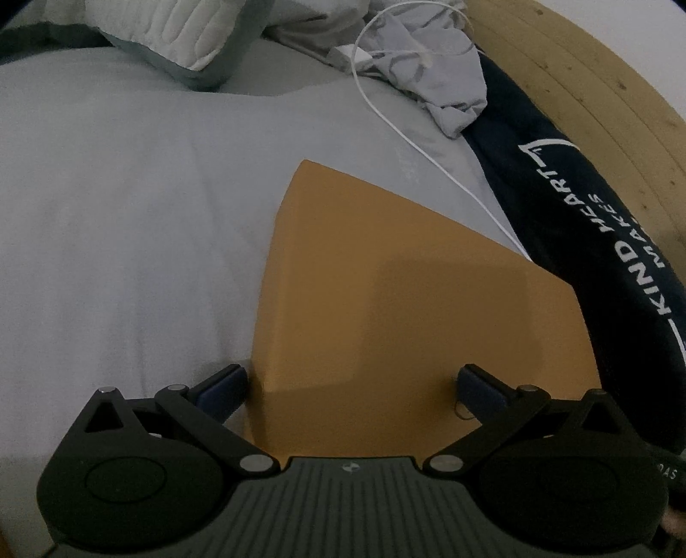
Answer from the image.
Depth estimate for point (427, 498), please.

That's 2.0 inches.

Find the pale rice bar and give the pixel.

The camera can't see the pale rice bar from here.

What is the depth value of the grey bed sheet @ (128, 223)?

Close to 6.2 inches.

